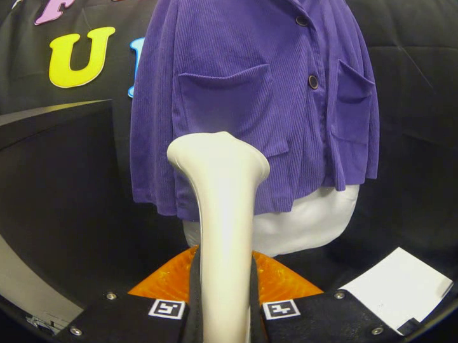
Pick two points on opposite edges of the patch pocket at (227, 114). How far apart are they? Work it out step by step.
Physical span ~ 13.6 cm
Endpoints: (173, 120), (279, 109)
Span in the image = sqrt((279 - 173)**2 + (120 - 109)**2) = 107 px
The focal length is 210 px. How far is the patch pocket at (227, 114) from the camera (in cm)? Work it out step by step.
Distance from the camera = focal length * physical span / span in the image = 210 * 13.6 / 107 = 26.7 cm
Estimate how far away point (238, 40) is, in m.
0.239
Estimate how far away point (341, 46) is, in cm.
25.8
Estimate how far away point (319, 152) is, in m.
0.265
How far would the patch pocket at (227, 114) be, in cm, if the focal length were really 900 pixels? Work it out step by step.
Distance from the camera = focal length * physical span / span in the image = 900 * 13.6 / 107 = 114.4 cm
